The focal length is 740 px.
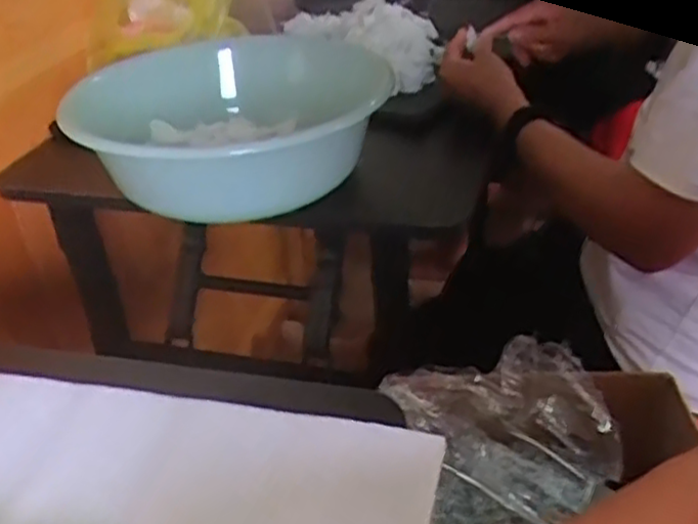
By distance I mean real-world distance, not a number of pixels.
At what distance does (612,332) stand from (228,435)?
50.9cm

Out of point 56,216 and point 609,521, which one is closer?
point 609,521

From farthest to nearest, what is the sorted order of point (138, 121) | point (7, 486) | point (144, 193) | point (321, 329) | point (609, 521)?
point (321, 329) > point (138, 121) > point (144, 193) > point (7, 486) > point (609, 521)

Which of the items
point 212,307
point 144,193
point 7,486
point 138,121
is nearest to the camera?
point 7,486

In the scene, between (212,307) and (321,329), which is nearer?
(321,329)

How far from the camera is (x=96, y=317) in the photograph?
838mm

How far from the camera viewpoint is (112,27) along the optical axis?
849 millimetres

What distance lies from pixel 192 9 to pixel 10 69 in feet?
0.66

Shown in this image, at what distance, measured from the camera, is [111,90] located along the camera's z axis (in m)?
0.68

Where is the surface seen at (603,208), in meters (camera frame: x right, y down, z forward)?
(0.225, -0.048, 0.654)

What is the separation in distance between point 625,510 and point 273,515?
0.17 m

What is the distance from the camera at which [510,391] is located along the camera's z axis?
2.193 ft

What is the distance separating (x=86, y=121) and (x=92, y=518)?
0.41 metres

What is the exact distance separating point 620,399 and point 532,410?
0.306ft

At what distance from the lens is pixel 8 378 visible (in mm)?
480

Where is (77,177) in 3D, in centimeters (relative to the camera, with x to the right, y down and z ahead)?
(-31.1, -9.7, 84.7)

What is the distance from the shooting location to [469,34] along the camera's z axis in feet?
2.61

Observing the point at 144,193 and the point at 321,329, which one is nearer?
the point at 144,193

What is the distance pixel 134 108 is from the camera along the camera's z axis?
0.70 meters

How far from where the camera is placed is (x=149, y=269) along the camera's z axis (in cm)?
87.1

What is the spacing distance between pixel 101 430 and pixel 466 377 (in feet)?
1.08

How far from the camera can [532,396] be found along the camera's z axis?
0.67 meters

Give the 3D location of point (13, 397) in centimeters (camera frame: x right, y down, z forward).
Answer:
(-21.2, 8.6, 46.8)
